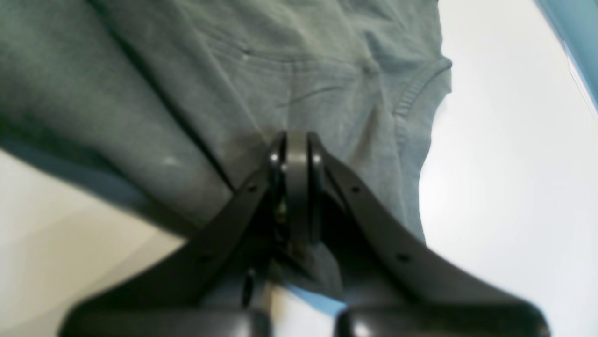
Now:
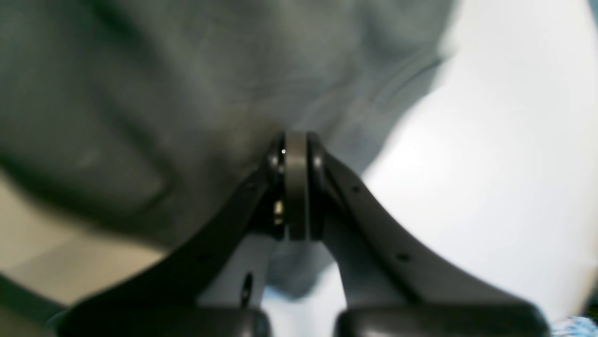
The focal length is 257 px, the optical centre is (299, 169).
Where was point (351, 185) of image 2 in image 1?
on the gripper
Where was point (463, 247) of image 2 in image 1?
out of view
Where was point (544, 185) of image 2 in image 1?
out of view
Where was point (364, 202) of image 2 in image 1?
on the gripper
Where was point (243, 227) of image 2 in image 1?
on the gripper
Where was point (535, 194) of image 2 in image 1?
out of view
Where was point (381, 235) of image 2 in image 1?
on the gripper
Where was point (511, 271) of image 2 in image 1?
out of view
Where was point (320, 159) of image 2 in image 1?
on the gripper
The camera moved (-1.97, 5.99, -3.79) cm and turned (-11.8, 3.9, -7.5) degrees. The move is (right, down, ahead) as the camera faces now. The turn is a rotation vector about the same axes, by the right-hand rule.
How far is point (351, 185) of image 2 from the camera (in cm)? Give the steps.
In image 1: it moves with the camera, so can't triangulate
Depth ≈ 8.3 cm
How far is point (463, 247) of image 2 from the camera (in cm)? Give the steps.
In image 1: out of view, so can't triangulate
Depth ≈ 26.3 cm
